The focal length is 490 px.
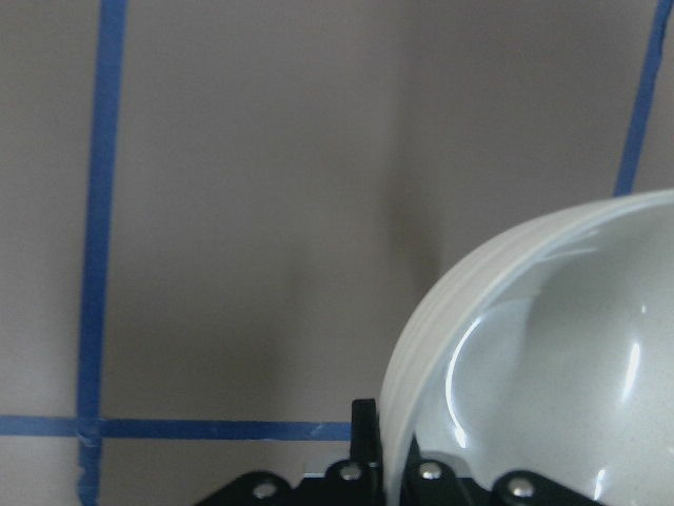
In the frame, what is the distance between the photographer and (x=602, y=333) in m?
0.187

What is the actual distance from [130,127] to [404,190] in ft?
0.396

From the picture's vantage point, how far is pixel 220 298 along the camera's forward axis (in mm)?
220

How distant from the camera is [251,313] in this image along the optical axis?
22.4 cm

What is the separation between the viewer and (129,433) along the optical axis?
0.734ft

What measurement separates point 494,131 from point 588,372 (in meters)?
0.113

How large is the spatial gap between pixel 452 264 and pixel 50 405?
0.194 m

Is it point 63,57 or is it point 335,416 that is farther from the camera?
point 335,416

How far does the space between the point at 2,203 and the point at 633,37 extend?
0.290 metres

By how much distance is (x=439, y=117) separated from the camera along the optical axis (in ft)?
0.728

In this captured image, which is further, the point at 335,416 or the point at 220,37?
the point at 335,416

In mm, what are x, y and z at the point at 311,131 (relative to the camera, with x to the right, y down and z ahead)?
(-12, -54, 213)

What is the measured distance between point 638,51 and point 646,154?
4.9cm

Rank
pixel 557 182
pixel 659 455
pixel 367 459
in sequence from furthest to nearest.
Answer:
pixel 557 182 > pixel 659 455 > pixel 367 459

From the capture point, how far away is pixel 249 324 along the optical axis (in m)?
0.224

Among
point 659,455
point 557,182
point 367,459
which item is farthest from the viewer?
point 557,182

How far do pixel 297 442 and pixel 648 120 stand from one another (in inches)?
9.21

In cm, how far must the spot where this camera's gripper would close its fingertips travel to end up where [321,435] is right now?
8.9

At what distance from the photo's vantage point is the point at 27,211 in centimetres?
19.9

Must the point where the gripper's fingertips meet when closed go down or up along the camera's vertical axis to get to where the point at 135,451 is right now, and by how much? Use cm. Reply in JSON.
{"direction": "down", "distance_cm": 3.4}

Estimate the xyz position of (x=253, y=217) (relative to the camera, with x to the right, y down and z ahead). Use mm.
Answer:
(-38, -16, 216)

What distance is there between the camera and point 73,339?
8.34 inches

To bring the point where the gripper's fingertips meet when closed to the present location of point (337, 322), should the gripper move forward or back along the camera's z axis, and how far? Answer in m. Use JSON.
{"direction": "forward", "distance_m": 0.071}

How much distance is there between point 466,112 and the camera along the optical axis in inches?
8.80

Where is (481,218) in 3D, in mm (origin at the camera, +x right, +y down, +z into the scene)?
(68, -17, 234)

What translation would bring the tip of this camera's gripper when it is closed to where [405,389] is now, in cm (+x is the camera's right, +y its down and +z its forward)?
(0.5, -2.3, -3.3)
